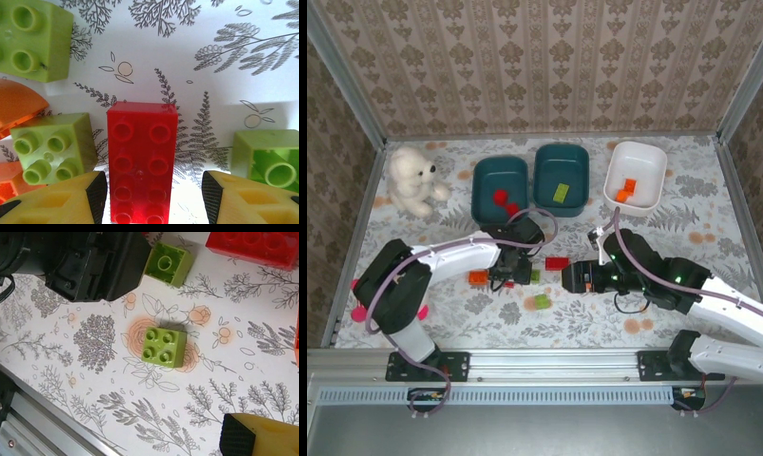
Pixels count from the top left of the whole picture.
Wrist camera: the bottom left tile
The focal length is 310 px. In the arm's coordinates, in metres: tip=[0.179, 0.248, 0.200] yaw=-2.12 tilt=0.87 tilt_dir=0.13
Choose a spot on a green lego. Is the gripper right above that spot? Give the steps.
Green lego: at (164, 346)
Spot straight below the gripper: (252, 393)
Offset right in the picture ≈ -0.061 m
Offset up in the picture ≈ 0.039 m
Picture right, in the arm's axes = (cos(yaw), sin(yaw)) = (cos(-2.12), sin(-2.12)) = (-0.522, -0.853)
Picture up, in the arm's axes = (-sin(yaw), cos(yaw)) = (0.853, -0.522)
Move = offset right * picture right + offset up * picture up = -0.061 * (-0.522, -0.853) + 0.039 * (0.853, -0.522) = (0.065, 0.032) m
Target = tip + move = (0.179, 0.248) + (0.065, 0.032) = (0.244, 0.280) m
Distance to move = sqrt(0.065^2 + 0.032^2) = 0.072 m
Lined up (within 0.02 m)? 0.072 >= 0.02, so no
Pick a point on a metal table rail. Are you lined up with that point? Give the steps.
Metal table rail: at (79, 437)
Spot straight below the gripper: (252, 393)
Offset right in the picture ≈ -0.177 m
Offset up in the picture ≈ -0.051 m
Picture right, in the arm's axes = (cos(yaw), sin(yaw)) = (cos(-2.12), sin(-2.12)) = (-0.522, -0.853)
Picture up, in the arm's axes = (-sin(yaw), cos(yaw)) = (0.853, -0.522)
Move = offset right * picture right + offset up * picture up = -0.177 * (-0.522, -0.853) + (-0.051) * (0.853, -0.522) = (0.049, 0.178) m
Target = tip + move = (0.179, 0.248) + (0.049, 0.178) = (0.228, 0.426) m
Distance to move = sqrt(0.049^2 + 0.178^2) = 0.185 m
Lined up (within 0.02 m)? 0.185 >= 0.02, so no
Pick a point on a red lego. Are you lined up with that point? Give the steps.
Red lego: at (257, 239)
Spot straight below the gripper: (252, 393)
Offset right in the picture ≈ 0.021 m
Offset up in the picture ≈ 0.114 m
Picture right, in the arm's axes = (cos(yaw), sin(yaw)) = (cos(-2.12), sin(-2.12)) = (-0.522, -0.853)
Picture up, in the arm's axes = (-sin(yaw), cos(yaw)) = (0.853, -0.522)
Move = offset right * picture right + offset up * picture up = 0.021 * (-0.522, -0.853) + 0.114 * (0.853, -0.522) = (0.086, -0.077) m
Target = tip + move = (0.179, 0.248) + (0.086, -0.077) = (0.265, 0.171) m
Distance to move = sqrt(0.086^2 + (-0.077)^2) = 0.115 m
Lined up (within 0.02 m)? 0.115 >= 0.02, so no
